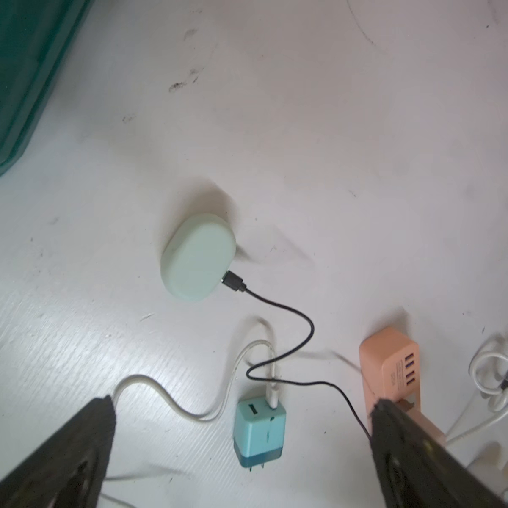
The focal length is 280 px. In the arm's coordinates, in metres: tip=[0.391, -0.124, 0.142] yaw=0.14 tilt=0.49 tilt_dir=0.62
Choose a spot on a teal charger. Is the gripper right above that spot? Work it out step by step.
Teal charger: pixel (258, 434)
Where the gripper would land: (171, 292)
Error right in the image ≈ 0.061 m
Error up in the image ≈ -0.125 m
Image right, in the arm's axes = (cos(yaw), sin(yaw)) = (cos(0.14), sin(0.14)) = (0.990, 0.140)
Image up, in the arm's axes = (-sin(yaw), cos(yaw)) = (-0.140, 0.990)
Move = error right * image right + error up * image up = 0.061 * (0.990, 0.140) + (-0.125) * (-0.140, 0.990) = (0.078, -0.115) m
New position = tip + move = (0.391, -0.124) + (0.078, -0.115) = (0.469, -0.239) m
Distance to move = sqrt(0.078^2 + (-0.115)^2) = 0.139 m
Lined up (within 0.02 m)? 0.139 >= 0.02, so no
